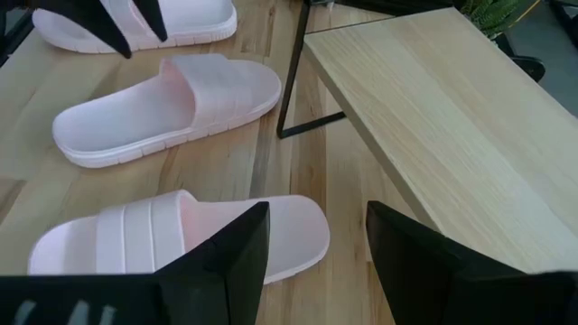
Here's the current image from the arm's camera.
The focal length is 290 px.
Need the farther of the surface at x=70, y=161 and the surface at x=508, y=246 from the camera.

the surface at x=70, y=161

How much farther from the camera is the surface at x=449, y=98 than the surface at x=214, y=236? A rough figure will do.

17cm

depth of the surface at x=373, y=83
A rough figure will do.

24cm

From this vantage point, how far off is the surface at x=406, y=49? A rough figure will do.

27cm

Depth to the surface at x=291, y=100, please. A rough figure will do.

41cm

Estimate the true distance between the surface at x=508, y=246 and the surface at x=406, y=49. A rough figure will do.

18cm

